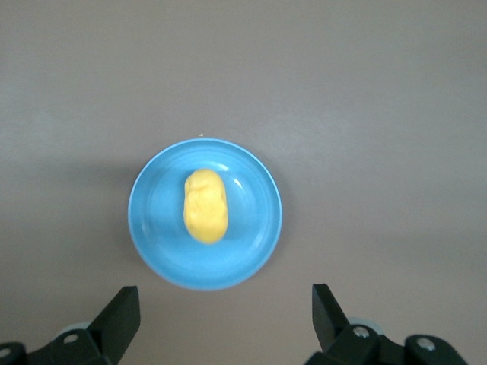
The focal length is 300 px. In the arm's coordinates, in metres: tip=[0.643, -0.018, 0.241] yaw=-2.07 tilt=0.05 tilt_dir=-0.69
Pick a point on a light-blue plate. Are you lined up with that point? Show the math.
Light-blue plate: pixel (190, 264)
Going straight down, the gripper lands at: (234, 215)
Gap right in the picture ≈ -0.060 m
Gap up in the picture ≈ -0.065 m
Picture right, in the arm's axes = (cos(yaw), sin(yaw)) = (cos(-2.07), sin(-2.07)) = (-0.479, -0.878)
Picture up, in the arm's axes = (-sin(yaw), cos(yaw)) = (0.878, -0.479)
Move = gap right * picture right + gap up * picture up = -0.060 * (-0.479, -0.878) + (-0.065) * (0.878, -0.479) = (-0.028, 0.084) m
Target = tip + move = (0.643, -0.018) + (-0.028, 0.084) = (0.615, 0.066) m
Length of the move = sqrt((-0.028)^2 + 0.084^2) = 0.089 m
Lined up (within 0.02 m)? 0.089 >= 0.02, so no
